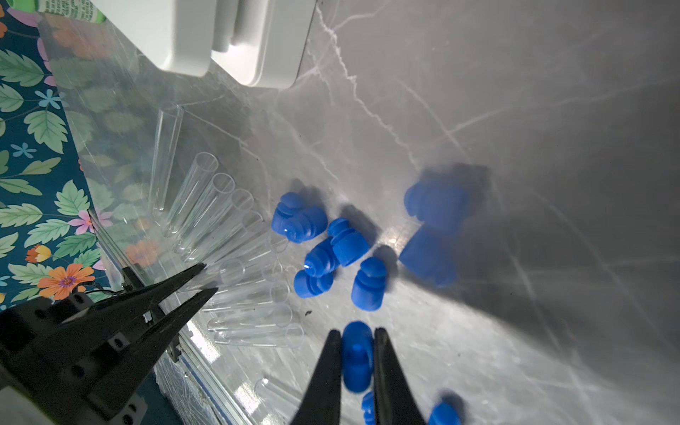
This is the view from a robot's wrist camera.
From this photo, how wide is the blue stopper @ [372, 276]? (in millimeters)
I'd put it at 15 mm.
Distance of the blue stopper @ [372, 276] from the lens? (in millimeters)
110 mm, roughly.
